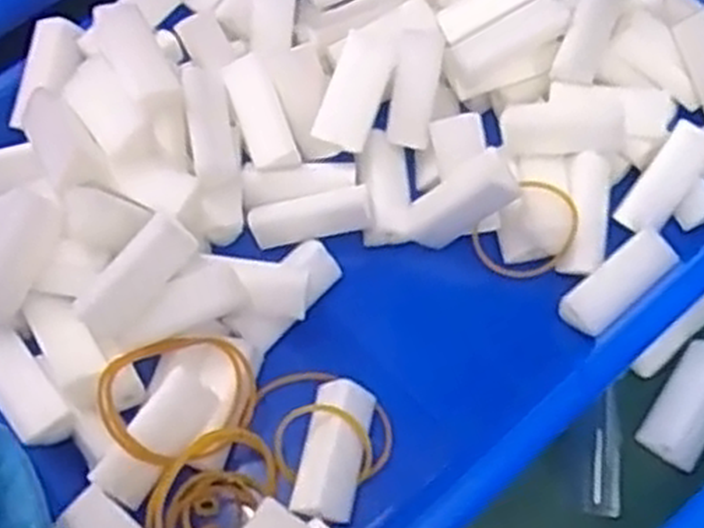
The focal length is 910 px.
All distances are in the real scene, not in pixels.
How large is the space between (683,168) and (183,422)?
20.7 centimetres

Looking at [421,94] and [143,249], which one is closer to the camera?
[143,249]

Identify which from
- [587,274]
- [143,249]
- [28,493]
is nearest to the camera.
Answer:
[28,493]

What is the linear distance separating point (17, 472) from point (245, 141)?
0.530ft

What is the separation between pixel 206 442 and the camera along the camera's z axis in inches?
11.87

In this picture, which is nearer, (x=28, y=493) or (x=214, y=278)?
(x=28, y=493)

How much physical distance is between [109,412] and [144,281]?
4.4 cm

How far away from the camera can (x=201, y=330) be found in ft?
1.050

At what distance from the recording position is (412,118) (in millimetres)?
351

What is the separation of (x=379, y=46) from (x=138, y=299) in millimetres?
129

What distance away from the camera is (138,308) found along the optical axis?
31.3 centimetres

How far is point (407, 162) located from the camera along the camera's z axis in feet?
1.170

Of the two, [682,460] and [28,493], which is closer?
[28,493]

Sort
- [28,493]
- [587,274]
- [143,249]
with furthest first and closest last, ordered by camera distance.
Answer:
[587,274] → [143,249] → [28,493]

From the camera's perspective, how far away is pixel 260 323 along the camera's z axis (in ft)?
1.075

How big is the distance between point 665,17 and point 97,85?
0.220 metres

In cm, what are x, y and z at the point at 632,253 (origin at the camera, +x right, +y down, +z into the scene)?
(10.3, -0.4, 33.6)

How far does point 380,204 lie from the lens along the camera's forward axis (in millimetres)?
344

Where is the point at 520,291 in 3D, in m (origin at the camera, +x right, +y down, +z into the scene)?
(0.065, 0.010, 0.350)

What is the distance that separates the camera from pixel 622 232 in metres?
0.348

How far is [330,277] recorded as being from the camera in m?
0.343

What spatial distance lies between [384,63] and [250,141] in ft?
0.204

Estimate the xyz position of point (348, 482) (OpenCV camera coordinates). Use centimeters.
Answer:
(-0.1, 7.2, 30.7)
